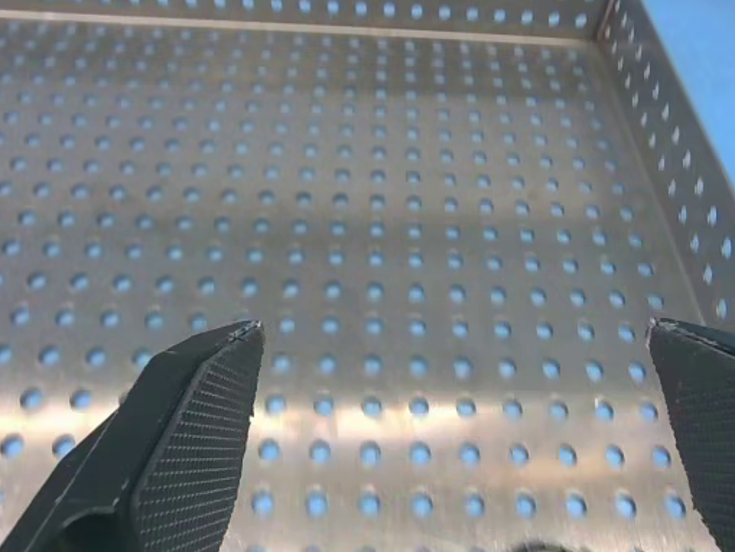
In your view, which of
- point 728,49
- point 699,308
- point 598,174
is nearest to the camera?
point 699,308

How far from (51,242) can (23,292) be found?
0.026 m

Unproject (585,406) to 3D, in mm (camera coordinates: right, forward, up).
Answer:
(78, 202, -47)

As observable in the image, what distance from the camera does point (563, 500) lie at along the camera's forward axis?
184mm

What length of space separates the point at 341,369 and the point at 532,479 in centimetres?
7.5

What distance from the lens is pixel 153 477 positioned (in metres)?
0.064

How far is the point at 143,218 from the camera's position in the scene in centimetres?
24.8

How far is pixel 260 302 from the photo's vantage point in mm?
224

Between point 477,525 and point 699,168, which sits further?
point 699,168

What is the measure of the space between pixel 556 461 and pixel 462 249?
9.5cm

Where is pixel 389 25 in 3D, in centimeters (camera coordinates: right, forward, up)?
(1.3, 33.9, 14.9)

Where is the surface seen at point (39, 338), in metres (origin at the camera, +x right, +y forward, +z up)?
(-0.118, 0.210, -0.023)

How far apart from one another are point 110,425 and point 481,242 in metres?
0.199

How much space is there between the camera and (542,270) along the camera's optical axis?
0.241m

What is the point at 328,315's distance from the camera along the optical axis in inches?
8.71

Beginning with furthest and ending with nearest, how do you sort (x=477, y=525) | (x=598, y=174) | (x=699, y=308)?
(x=598, y=174) → (x=699, y=308) → (x=477, y=525)

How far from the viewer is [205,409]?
0.258 ft

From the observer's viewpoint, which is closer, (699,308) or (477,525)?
(477,525)

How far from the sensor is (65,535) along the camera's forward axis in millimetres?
58

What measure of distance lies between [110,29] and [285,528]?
294mm

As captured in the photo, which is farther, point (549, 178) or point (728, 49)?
point (728, 49)

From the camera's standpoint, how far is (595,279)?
0.790ft

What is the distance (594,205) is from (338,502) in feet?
0.594
